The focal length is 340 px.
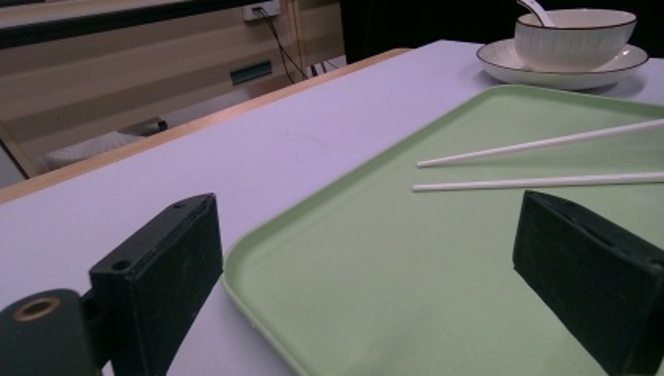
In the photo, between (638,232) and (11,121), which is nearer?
(638,232)

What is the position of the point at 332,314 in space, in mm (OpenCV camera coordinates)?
(0, 65, 175)

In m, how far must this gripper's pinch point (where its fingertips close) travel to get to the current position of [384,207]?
0.131

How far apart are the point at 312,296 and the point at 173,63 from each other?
1294mm

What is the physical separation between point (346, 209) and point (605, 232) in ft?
0.597

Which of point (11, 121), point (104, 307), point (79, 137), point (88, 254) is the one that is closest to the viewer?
point (104, 307)

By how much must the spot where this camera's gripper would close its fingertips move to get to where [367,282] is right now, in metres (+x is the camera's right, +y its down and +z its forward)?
(0.010, 0.045, 0.075)

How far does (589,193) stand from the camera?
0.231 metres

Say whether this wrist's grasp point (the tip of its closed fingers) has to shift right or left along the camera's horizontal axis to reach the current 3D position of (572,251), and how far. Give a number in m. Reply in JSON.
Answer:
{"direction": "right", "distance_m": 0.043}

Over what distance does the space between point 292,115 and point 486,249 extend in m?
0.283

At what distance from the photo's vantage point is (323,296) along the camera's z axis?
0.184 metres

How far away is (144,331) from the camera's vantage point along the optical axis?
0.064m

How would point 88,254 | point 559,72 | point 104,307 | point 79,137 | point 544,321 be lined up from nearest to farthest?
point 104,307
point 544,321
point 88,254
point 559,72
point 79,137

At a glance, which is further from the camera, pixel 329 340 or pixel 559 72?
pixel 559 72

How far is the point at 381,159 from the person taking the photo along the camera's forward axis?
0.936ft

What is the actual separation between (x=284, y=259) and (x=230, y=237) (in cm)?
4.8

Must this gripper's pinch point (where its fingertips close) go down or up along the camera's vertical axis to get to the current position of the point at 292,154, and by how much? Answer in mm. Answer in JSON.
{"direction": "up", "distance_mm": 40}

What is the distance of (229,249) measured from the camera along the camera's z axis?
0.684 ft

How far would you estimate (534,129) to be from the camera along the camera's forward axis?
31.4 cm

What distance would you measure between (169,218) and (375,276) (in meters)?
0.134

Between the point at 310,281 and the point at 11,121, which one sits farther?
the point at 11,121

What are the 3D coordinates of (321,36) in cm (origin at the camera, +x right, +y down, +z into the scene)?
(-4.9, -70.8, 158.4)

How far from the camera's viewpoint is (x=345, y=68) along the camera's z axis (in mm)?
626

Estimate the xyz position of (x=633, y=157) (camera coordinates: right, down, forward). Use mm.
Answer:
(234, -24, 262)

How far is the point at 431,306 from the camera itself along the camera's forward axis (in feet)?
0.565

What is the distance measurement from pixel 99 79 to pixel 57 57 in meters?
0.117

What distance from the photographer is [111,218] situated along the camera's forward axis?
0.885ft
